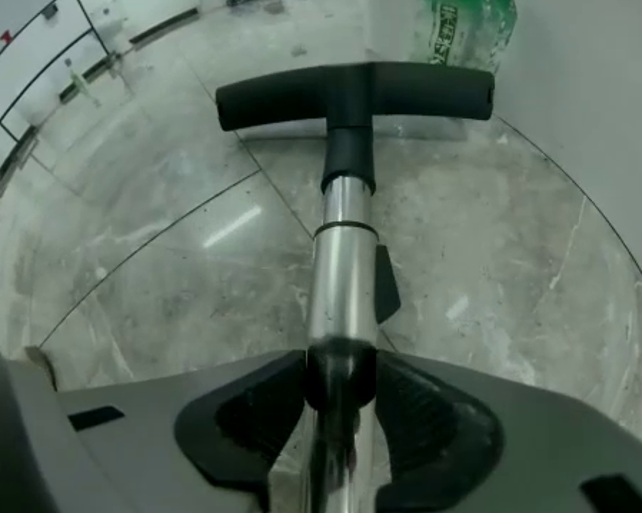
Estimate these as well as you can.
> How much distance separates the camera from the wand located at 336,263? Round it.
About 0.11 m from the camera.
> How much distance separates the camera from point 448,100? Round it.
About 0.14 m from the camera.
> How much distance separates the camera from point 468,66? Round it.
About 0.14 m from the camera.
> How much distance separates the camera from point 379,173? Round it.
About 0.18 m from the camera.
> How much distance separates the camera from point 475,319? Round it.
About 0.12 m from the camera.
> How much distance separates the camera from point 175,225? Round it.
About 0.18 m from the camera.
